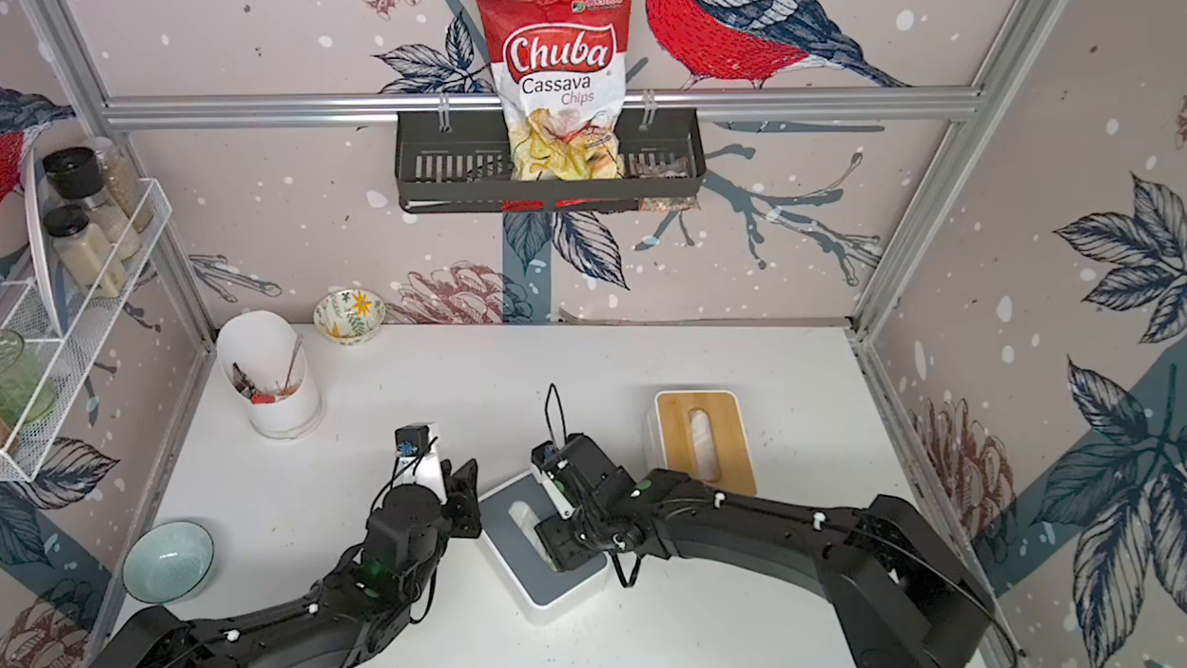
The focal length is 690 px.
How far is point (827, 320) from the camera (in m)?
1.255
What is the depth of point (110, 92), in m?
0.928
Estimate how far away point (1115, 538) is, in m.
0.777
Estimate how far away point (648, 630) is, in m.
0.889
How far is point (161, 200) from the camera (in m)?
0.923
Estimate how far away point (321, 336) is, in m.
1.173
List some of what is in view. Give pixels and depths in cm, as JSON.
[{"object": "floral patterned small bowl", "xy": [343, 315], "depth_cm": 122.7}, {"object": "red Chuba chips bag", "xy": [561, 49], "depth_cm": 80.6}, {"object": "white utensil holder cup", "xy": [262, 354], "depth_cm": 101.8}]
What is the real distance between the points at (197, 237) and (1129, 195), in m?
1.216
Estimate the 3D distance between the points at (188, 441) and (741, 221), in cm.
96.2
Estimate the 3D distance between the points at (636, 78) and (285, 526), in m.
0.797
